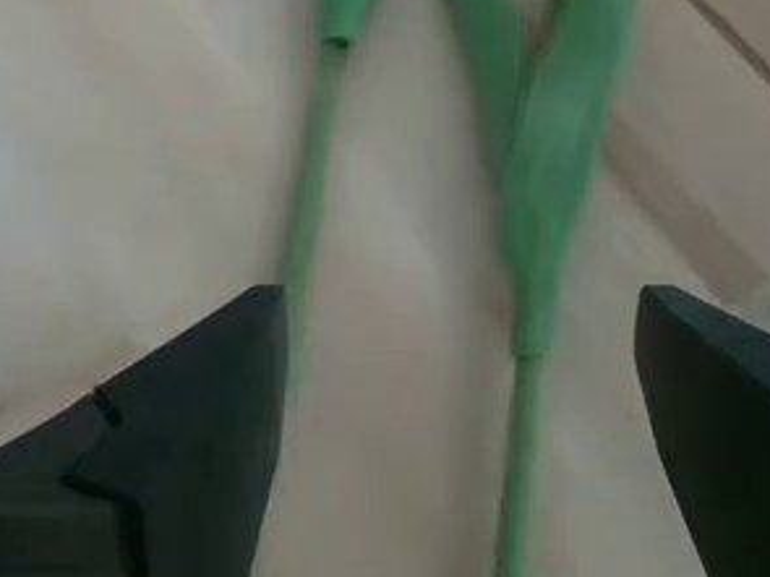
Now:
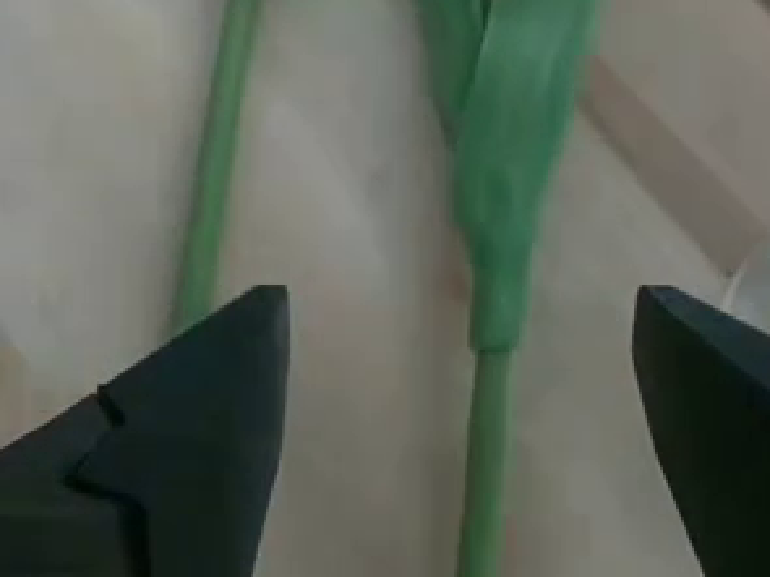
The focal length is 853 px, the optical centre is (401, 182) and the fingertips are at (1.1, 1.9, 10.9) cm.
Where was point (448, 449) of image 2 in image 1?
[489, 445]
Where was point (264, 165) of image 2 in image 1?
[344, 209]
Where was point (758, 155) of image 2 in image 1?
[760, 208]
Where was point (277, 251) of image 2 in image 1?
[353, 279]
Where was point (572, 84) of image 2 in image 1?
[601, 147]
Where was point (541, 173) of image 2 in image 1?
[571, 212]
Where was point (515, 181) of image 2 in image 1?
[549, 220]
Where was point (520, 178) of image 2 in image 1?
[554, 217]
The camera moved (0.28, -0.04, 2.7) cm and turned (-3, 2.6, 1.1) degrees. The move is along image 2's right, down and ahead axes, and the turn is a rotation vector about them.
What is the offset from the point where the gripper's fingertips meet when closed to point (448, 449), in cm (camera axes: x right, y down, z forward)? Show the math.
In image 1: (489, 445)
Lens distortion: small
Corrected for the turn = (489, 445) rotated by (3, -2.6, -1.1) degrees = (454, 395)
Shift in y = 395 − 449 = -54 px
Pixels from centre = 395 − 182 = 213 px
Depth = (focal length × move down − pixels from centre × move ahead) / shift = (853 × (-0.04) − 213 × 2.7) / (-54) = (-34.12 − 575.1) / (-54) = -609.22 / (-54) = 11.3 cm
Right of the camera = (x − centre x) × depth / focal length = (448 − 401) × 11.3 / 853 = 0.6 cm
Down from the camera = (y − centre y) × depth / focal length = (449 − 182) × 11.3 / 853 = 3.5 cm
From the fingertips = (right, down, depth) − fingertips = (0.6, 3.5, 11.3) − (1.1, 1.9, 10.9) = (-0.5, 1.6, 0.4) cm
Would the fingertips close on that exact spot? maybe
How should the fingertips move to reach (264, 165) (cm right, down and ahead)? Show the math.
In image 1: (344, 209)
Lens distortion: small
Corrected for the turn = (344, 209) rotated by (3, -2.6, -1.1) degrees = (305, 166)
Shift in x = 305 − 264 = 41 px
Pixels from centre = 305 − 401 = -96 px
Depth = (focal length × move right − pixels from centre × move ahead) / shift = (853 × 0.28 − (-96) × 2.7) / 41 = (238.84 − (-259.2)) / 41 = 498.04 / 41 = 12.1 cm
Right of the camera = (x − centre x) × depth / focal length = (264 − 401) × 12.1 / 853 = -1.9 cm
Down from the camera = (y − centre y) × depth / focal length = (165 − 182) × 12.1 / 853 = -0.2 cm
From the fingertips = (right, down, depth) − fingertips = (-1.9, -0.2, 12.1) − (1.1, 1.9, 10.9) = (-3.0, -2.1, 1.2) cm
Would the fingertips close on that exact spot? no
